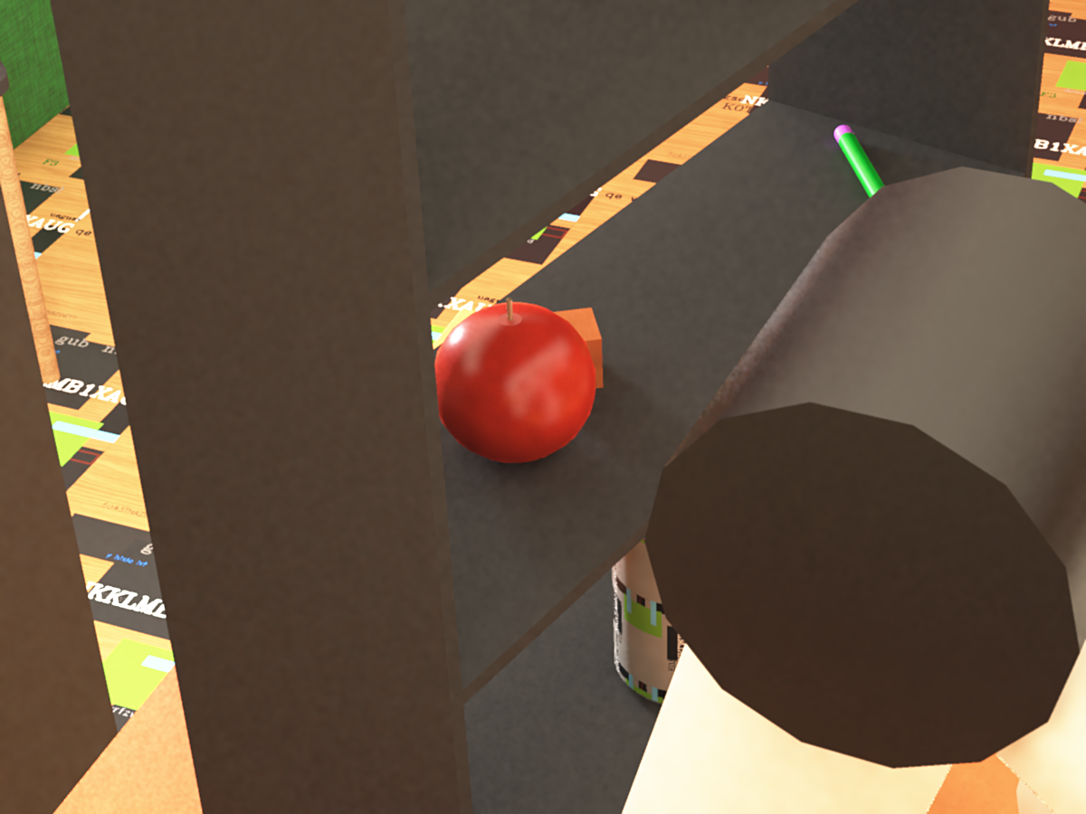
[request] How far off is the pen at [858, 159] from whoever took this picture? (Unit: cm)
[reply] around 113.3 cm
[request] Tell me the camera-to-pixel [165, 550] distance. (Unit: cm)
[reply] around 89.3 cm
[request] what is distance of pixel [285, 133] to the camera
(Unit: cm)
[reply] around 71.4 cm
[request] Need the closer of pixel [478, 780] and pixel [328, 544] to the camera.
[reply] pixel [328, 544]
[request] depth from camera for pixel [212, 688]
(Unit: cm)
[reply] around 92.7 cm
